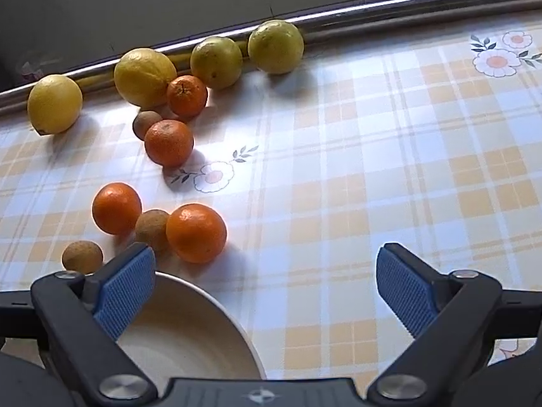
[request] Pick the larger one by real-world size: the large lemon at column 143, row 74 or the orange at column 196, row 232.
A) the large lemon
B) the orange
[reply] A
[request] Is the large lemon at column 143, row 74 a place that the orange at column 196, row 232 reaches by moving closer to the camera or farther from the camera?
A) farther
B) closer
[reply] A
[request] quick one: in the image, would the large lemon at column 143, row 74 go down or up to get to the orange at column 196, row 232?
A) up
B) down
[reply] B
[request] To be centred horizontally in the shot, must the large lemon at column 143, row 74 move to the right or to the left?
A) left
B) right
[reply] B
